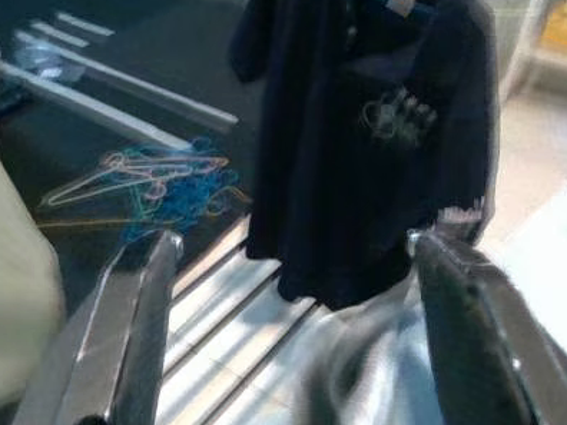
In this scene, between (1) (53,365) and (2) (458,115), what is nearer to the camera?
(1) (53,365)

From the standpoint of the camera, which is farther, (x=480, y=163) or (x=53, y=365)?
(x=480, y=163)

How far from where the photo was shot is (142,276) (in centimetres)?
8.6

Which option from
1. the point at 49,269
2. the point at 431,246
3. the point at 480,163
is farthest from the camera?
the point at 480,163

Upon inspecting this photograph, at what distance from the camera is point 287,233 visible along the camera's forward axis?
0.91 metres

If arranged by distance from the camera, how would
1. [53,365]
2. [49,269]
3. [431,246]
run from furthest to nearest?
1. [49,269]
2. [431,246]
3. [53,365]

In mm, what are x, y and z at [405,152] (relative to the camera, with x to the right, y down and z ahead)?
(179, -89, 853)

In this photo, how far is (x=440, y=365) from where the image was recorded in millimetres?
97

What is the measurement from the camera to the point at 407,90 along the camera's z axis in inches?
30.89

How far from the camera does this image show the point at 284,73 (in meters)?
0.74

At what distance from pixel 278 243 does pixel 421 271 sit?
2.767ft

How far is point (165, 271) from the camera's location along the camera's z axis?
0.318ft

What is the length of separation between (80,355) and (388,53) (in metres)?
0.74

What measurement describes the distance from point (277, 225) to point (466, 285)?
828 mm

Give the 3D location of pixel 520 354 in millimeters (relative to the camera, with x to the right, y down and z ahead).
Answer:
(30, 18, 77)

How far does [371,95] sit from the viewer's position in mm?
783

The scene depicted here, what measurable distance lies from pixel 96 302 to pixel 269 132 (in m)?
0.72

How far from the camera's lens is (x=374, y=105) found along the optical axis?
793mm

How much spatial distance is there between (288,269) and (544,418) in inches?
34.93

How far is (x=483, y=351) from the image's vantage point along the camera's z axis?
0.08m

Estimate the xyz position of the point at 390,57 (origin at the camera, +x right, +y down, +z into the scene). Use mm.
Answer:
(139, -203, 751)

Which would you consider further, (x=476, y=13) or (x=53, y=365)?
(x=476, y=13)
